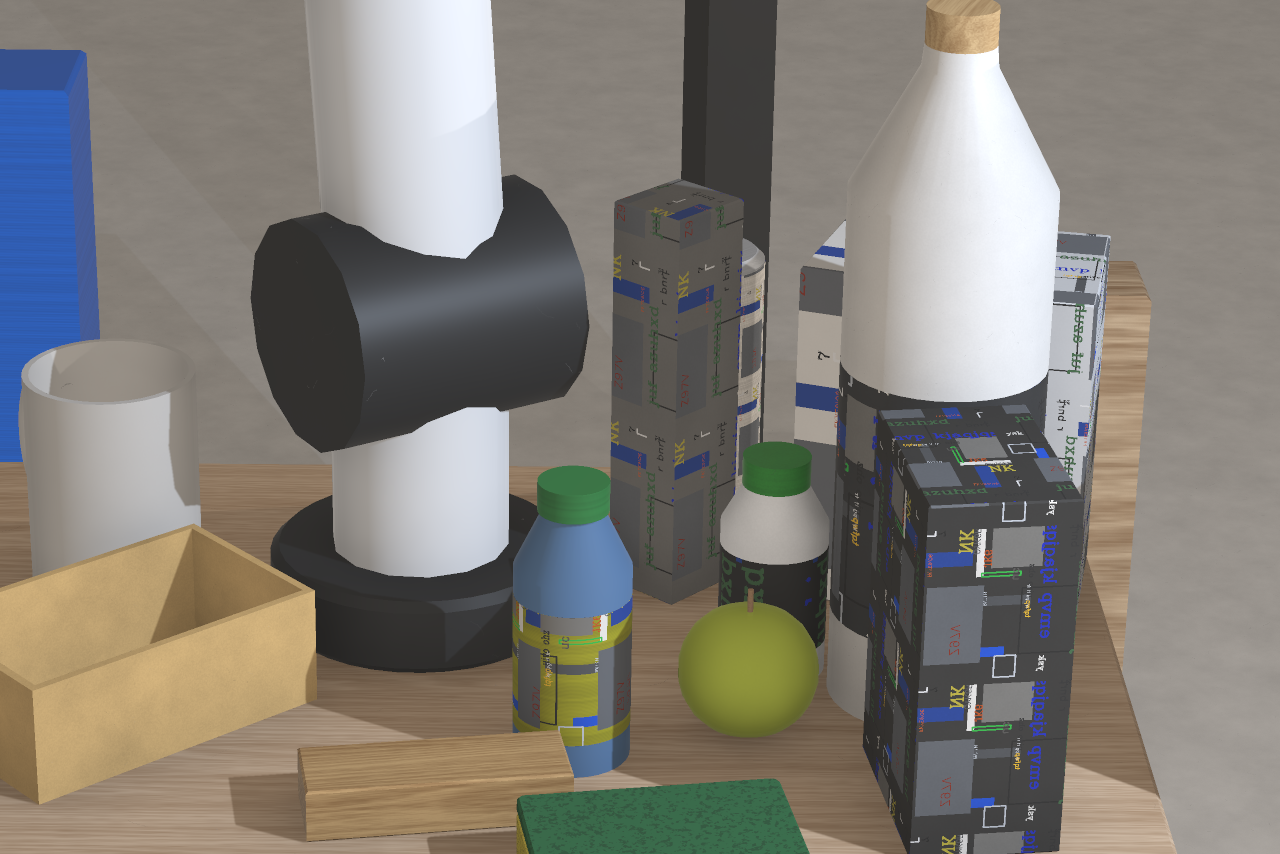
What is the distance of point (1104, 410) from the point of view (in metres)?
3.091

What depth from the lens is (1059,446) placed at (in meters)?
1.574

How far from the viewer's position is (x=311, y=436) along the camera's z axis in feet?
5.108

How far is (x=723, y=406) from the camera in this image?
162.0 cm

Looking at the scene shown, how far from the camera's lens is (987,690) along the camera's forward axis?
1399mm

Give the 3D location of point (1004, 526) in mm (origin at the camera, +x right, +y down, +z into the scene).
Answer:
(141, 38, 1371)

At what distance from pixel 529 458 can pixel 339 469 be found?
7.128ft

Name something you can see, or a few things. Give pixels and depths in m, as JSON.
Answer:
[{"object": "bottle", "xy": [777, 538], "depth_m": 1.533}]

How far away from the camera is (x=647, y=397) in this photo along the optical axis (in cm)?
160.4

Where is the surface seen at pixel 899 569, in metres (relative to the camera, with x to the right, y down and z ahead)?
(0.104, 0.057, 1.421)

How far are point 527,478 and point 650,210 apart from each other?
0.765 feet

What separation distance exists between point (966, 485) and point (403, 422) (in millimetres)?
277

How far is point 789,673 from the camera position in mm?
1491

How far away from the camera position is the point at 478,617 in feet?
5.119

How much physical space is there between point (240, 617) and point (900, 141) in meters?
0.342

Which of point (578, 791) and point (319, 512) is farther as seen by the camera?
point (319, 512)

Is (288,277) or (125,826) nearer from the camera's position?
(125,826)
